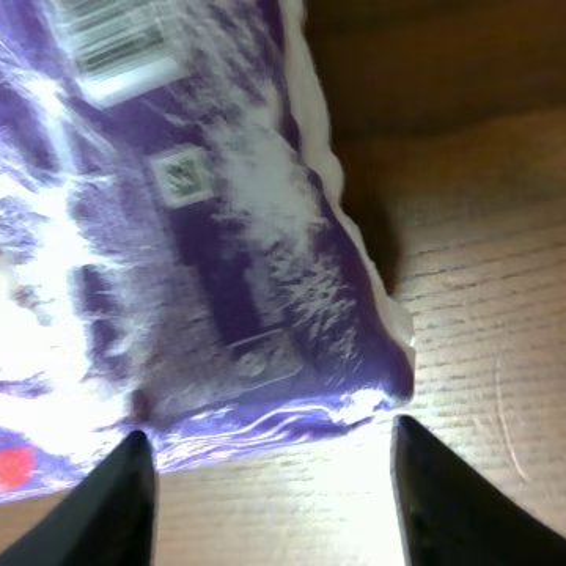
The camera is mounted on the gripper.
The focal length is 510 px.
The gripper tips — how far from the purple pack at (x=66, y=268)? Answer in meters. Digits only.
0.050
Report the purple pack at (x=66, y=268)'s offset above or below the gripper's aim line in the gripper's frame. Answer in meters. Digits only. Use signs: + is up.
0.038
